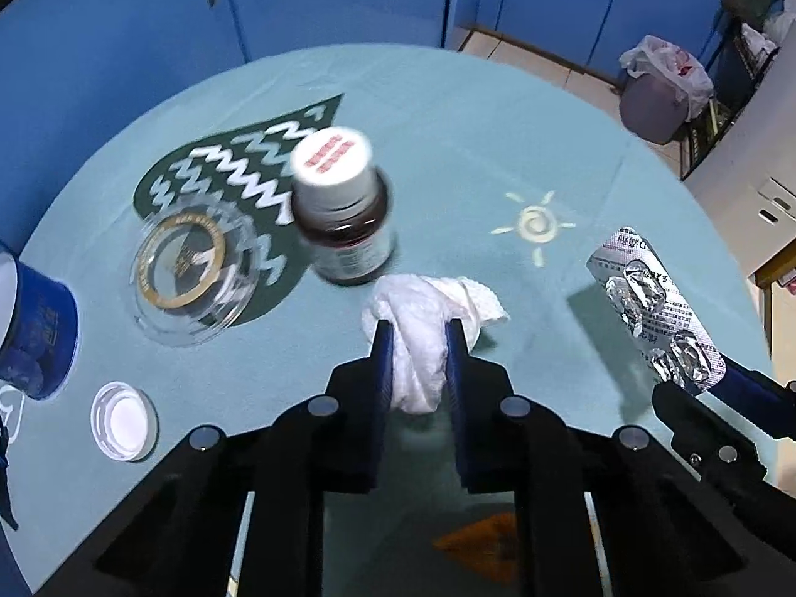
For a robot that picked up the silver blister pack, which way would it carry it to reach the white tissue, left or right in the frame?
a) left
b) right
a

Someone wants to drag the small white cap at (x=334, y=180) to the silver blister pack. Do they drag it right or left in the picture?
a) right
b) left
a

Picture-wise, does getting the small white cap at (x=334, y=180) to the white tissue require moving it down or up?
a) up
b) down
b

